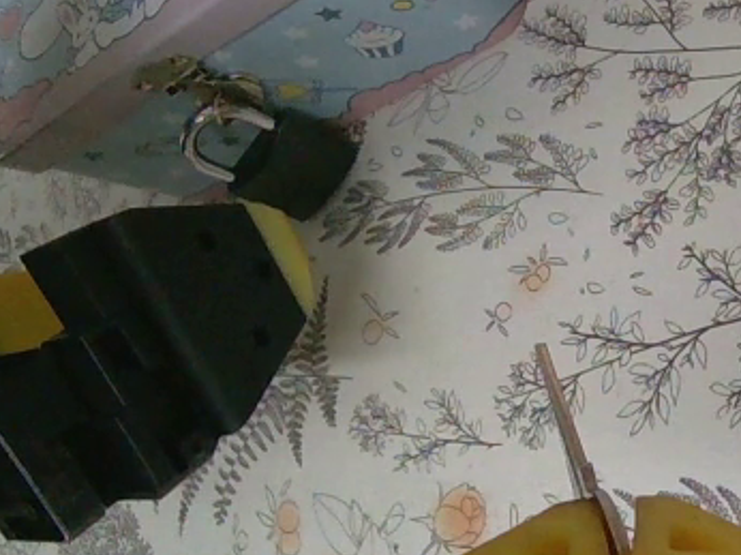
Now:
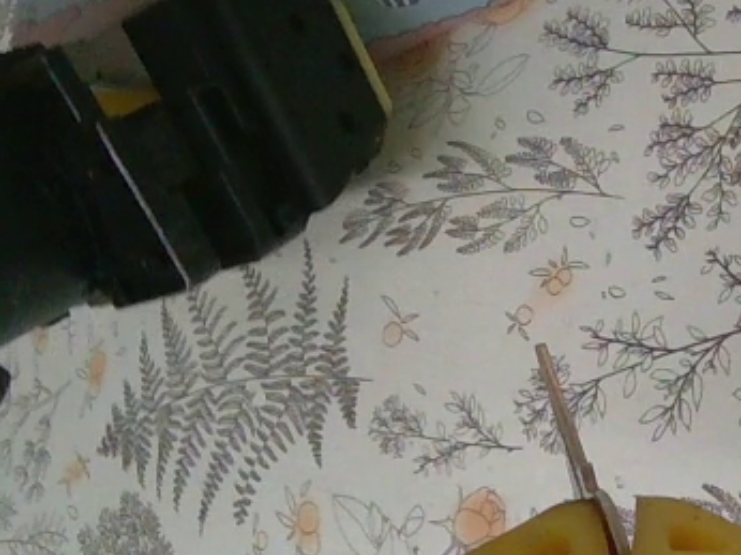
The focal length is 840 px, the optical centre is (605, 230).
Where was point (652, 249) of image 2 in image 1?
[629, 245]
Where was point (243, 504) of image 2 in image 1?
[222, 504]
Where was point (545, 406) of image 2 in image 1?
[524, 402]
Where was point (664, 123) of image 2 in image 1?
[642, 119]
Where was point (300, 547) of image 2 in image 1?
[281, 546]
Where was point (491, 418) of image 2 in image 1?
[471, 415]
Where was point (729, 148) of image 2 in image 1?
[705, 144]
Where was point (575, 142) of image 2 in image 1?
[553, 139]
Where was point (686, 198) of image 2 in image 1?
[663, 193]
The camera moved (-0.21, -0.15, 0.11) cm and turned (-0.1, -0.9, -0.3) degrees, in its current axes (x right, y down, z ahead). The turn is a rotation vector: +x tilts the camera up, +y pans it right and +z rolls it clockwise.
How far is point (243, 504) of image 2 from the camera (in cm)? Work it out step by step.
Same point in image 1: (222, 504)
Lens distortion: small
Without the rotation = (222, 504) rotated by (0.1, 0.9, 0.3) degrees = (237, 499)
Disparity in x = 237 − 243 = -6 px, too small to triangulate
Depth by eye ≈ 28.7 cm
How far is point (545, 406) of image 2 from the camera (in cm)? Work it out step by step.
Same point in image 1: (524, 402)
Lens distortion: small
Without the rotation = (524, 402) rotated by (0.1, 0.9, 0.3) degrees = (536, 400)
Disparity in x = 536 − 545 = -9 px, too small to triangulate
Depth by eye ≈ 22.5 cm
